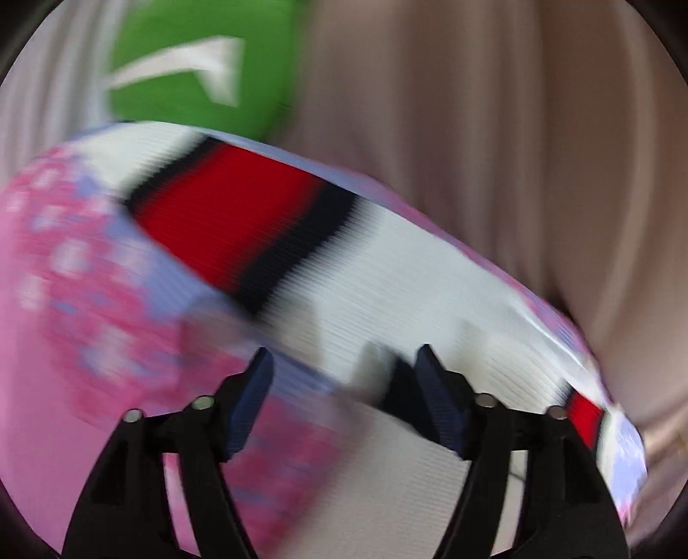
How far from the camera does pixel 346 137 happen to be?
0.315m

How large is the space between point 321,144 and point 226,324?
0.287m

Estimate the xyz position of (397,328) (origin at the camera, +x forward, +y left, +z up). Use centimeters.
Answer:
(17.9, -3.8, -3.4)

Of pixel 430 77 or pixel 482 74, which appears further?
pixel 430 77

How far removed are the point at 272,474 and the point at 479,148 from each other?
0.359 metres

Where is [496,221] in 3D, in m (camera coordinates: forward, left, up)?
(0.327, -0.220, 0.083)

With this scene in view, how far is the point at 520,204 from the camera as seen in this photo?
0.293 m

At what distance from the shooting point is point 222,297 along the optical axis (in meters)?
0.162

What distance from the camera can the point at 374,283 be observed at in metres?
0.190

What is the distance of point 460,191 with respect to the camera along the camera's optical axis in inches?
12.18

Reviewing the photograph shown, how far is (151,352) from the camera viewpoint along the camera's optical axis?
0.131 meters

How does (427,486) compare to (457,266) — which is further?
(457,266)

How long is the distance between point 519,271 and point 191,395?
0.460 m

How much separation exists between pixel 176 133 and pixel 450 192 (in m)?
0.343

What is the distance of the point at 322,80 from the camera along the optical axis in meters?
0.266

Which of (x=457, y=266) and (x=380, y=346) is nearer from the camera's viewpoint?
(x=380, y=346)

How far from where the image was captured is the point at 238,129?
319 millimetres
